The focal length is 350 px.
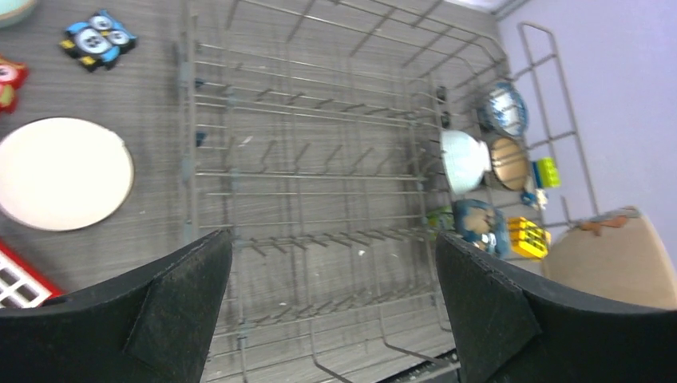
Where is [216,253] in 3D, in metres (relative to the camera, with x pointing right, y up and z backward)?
(-0.046, -0.022, -0.129)

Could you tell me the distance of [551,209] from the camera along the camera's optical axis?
806 millimetres

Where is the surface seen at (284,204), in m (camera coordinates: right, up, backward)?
(-0.077, -0.015, -0.496)

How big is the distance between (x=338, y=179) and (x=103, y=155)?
30.8cm

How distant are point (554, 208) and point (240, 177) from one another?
0.721 metres

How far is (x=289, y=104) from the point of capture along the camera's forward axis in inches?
20.80

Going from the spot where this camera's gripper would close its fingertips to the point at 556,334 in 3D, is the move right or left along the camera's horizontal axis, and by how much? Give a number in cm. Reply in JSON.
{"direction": "right", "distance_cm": 4.5}

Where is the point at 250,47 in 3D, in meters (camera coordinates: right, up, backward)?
(-0.132, 0.220, -0.515)

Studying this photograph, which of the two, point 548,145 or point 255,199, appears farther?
point 548,145

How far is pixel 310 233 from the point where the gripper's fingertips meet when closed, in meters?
0.361

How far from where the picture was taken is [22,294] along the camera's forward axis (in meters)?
0.319

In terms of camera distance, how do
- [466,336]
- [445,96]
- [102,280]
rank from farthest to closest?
1. [445,96]
2. [102,280]
3. [466,336]

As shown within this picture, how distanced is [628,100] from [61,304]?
88.7 cm

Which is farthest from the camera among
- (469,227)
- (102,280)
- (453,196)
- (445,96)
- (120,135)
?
(445,96)

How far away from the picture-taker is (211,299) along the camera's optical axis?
12.5cm

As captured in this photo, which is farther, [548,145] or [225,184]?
[548,145]

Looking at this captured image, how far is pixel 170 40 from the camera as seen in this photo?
0.460 metres

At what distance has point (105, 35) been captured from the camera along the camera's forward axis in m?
0.408

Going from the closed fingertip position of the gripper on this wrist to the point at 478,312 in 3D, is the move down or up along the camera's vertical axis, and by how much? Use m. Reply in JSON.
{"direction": "down", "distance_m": 0.017}

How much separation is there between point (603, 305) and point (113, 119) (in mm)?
484

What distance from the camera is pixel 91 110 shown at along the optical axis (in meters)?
0.401

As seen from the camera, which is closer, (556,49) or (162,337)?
(162,337)

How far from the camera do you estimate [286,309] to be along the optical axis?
468mm

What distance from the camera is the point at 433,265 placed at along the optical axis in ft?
1.996

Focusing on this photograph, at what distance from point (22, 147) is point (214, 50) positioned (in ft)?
0.858

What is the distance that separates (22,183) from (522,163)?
0.777 m

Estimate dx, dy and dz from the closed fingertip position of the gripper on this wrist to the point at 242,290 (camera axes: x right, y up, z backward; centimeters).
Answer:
(-12.2, -10.7, -29.6)
